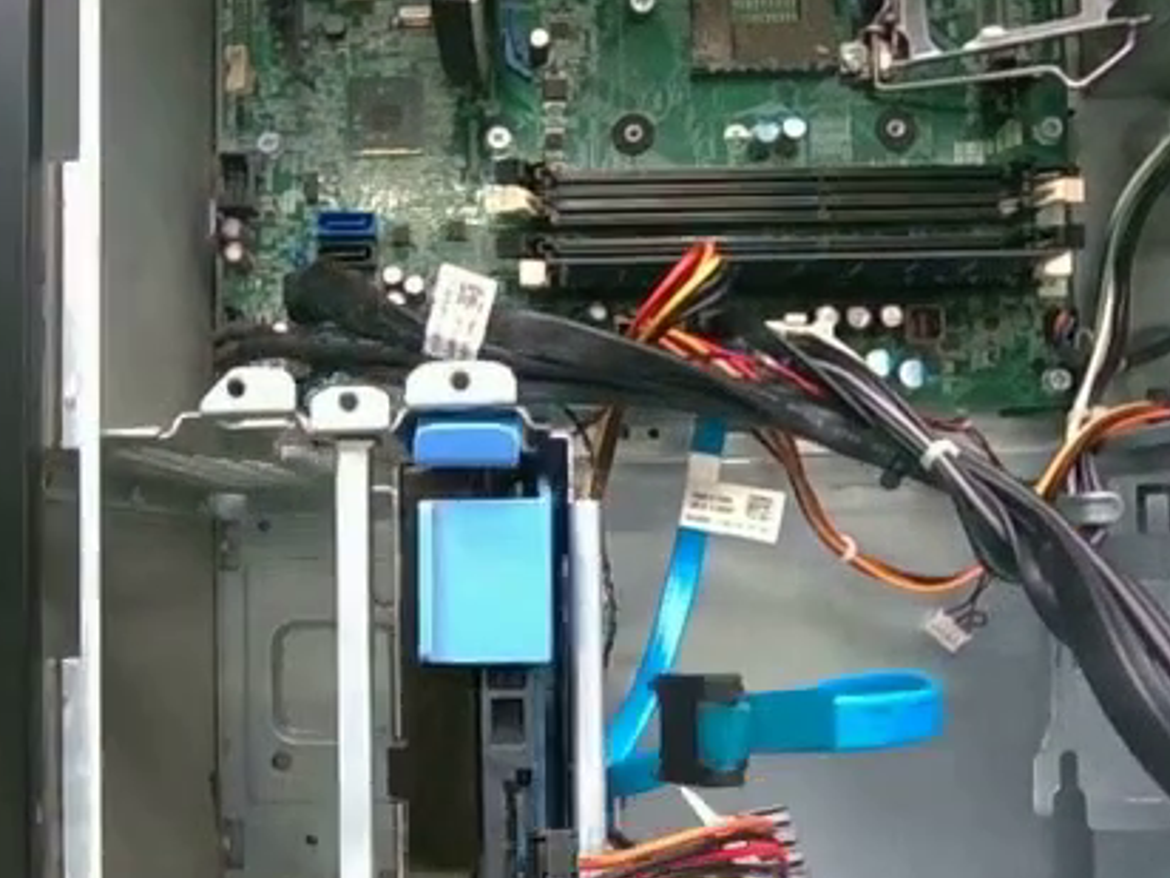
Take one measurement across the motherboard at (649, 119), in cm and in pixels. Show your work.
Actual size ≈ 24.4 cm
Endpoints: (222, 119), (1066, 119)
Size in the image = 1066 - 222 = 844 px
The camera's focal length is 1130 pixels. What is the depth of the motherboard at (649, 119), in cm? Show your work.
Distance = focal length * actual size / size in the image = 1130 * 24.4 / 844 = 32.7 cm
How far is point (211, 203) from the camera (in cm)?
31.1
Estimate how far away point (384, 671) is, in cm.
19.0
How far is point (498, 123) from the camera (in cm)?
32.8
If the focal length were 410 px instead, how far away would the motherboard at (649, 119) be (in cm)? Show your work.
Distance = focal length * actual size / size in the image = 410 * 24.4 / 844 = 11.9 cm
